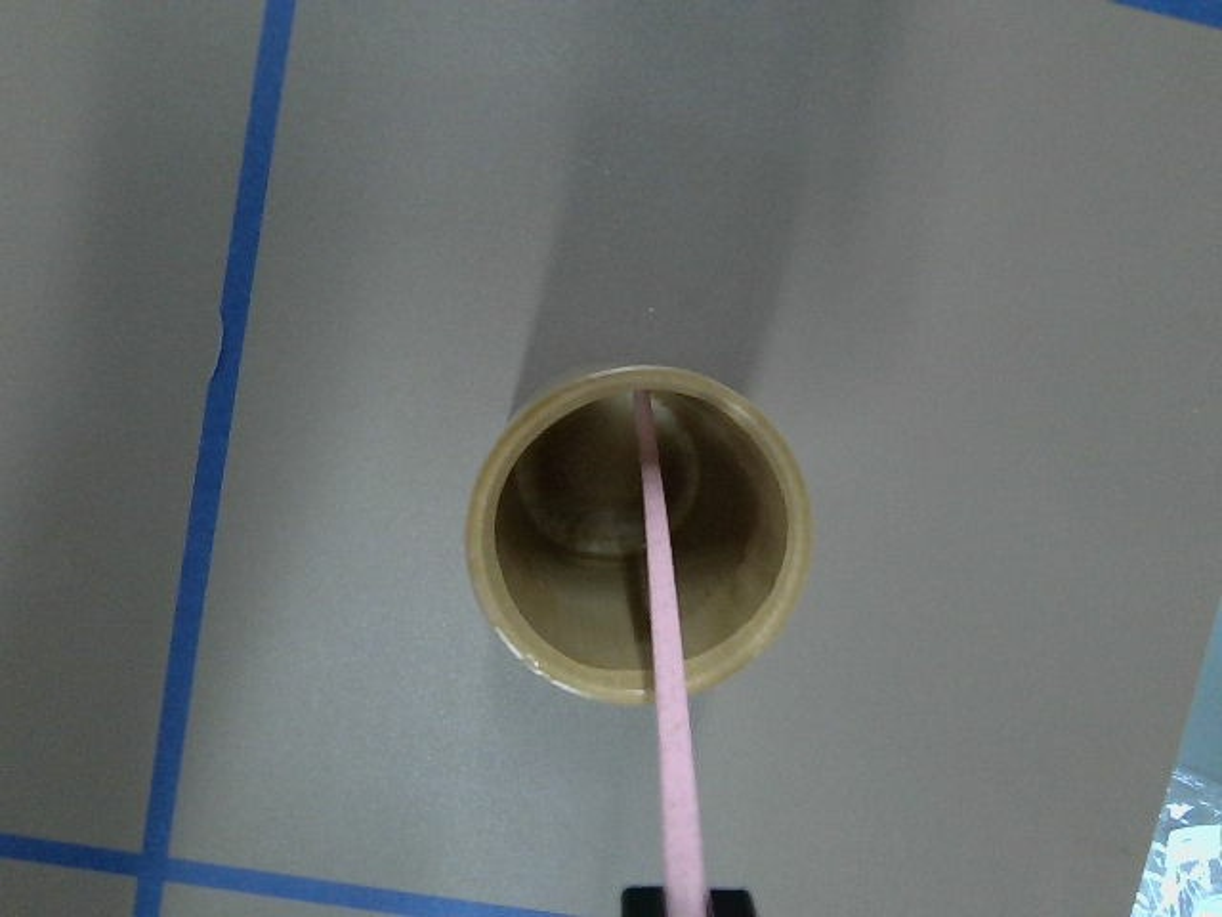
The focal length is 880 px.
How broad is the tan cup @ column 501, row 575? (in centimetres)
8.6 centimetres

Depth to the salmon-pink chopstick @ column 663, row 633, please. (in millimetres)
198 millimetres

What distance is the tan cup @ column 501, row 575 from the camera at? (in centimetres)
21.8 centimetres

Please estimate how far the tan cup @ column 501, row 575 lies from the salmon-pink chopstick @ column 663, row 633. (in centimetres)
4.5 centimetres

